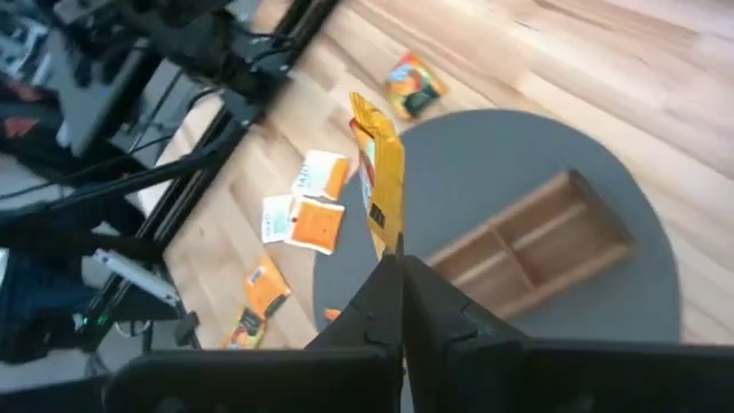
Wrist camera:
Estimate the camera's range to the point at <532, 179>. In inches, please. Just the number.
14.5

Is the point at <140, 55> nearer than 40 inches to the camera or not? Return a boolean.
true

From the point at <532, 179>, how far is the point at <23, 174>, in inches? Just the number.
78.0

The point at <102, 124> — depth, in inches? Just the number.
32.3

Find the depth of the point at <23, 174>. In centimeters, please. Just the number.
154.2

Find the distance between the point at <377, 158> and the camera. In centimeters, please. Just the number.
12.0

